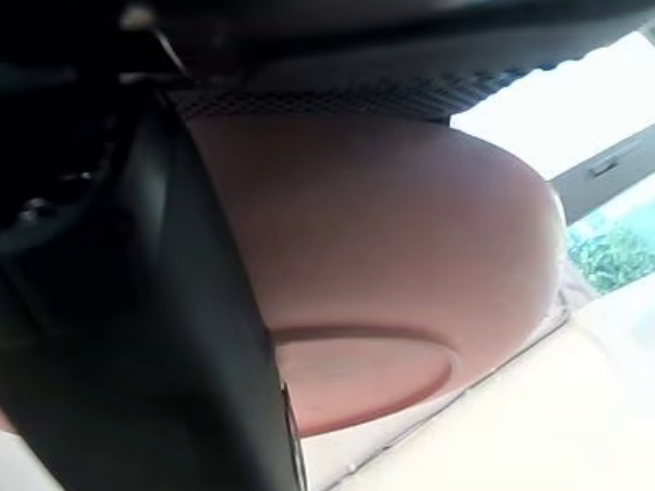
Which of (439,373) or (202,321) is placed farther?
(439,373)

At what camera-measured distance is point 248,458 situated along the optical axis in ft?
0.219

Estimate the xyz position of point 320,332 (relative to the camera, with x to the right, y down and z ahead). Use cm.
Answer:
(-0.1, 1.5, 8.6)

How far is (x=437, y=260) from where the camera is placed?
0.080 m

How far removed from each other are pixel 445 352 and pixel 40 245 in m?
0.070

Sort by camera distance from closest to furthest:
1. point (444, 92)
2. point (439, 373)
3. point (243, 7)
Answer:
point (243, 7)
point (444, 92)
point (439, 373)

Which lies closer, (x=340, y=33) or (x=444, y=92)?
(x=340, y=33)

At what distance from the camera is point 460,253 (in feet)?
0.260

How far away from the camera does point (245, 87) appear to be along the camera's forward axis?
0.061m

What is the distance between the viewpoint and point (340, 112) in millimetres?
77

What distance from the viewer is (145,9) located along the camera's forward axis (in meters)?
0.048

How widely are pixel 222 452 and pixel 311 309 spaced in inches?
1.06

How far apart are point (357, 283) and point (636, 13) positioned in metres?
0.049

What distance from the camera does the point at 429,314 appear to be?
85 millimetres

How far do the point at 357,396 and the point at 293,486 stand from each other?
1.52 inches

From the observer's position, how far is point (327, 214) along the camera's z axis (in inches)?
3.01

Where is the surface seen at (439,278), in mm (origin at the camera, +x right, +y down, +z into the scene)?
(18, 5, 81)

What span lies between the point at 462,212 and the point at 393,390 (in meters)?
0.051

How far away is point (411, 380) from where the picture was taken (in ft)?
0.347

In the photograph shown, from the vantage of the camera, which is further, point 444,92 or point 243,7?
point 444,92

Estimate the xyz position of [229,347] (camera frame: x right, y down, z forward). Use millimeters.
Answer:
(-13, 13, 62)

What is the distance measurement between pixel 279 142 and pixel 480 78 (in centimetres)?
3.0

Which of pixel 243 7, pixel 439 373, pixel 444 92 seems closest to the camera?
pixel 243 7
